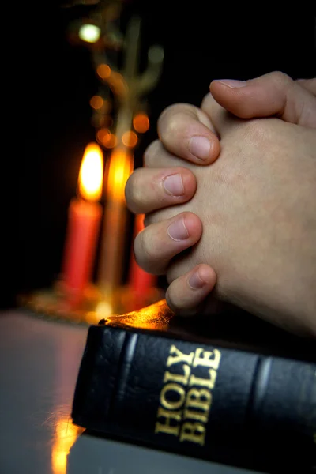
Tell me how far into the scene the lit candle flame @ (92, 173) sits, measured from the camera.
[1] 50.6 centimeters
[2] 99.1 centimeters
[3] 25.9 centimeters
[1] 50.6 centimeters
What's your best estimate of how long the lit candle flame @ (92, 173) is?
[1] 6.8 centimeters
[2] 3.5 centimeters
[2] 3.5 centimeters
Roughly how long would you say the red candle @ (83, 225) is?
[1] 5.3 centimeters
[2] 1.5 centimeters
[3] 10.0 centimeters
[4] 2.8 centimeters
[3] 10.0 centimeters
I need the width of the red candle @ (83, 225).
1.9 centimeters.
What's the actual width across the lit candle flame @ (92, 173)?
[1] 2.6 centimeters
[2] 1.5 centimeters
[2] 1.5 centimeters
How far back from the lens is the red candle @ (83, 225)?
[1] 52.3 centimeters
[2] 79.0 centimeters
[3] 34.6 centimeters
[1] 52.3 centimeters
